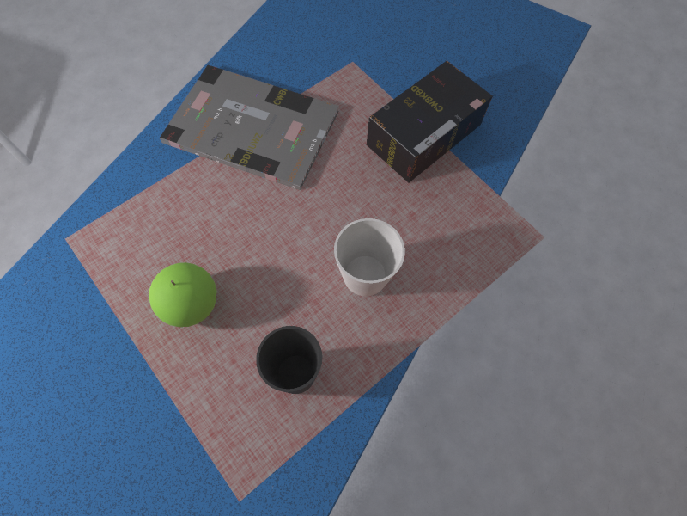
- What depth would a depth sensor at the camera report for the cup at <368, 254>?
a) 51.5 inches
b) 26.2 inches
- b
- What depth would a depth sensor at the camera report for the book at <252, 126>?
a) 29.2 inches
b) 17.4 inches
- a
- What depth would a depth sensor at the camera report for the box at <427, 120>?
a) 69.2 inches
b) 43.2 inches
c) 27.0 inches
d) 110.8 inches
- c
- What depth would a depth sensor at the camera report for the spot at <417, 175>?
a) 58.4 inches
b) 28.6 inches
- b
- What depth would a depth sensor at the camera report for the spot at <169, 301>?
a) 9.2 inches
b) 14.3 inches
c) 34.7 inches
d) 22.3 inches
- d
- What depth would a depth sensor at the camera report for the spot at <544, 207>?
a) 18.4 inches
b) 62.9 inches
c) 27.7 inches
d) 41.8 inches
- b
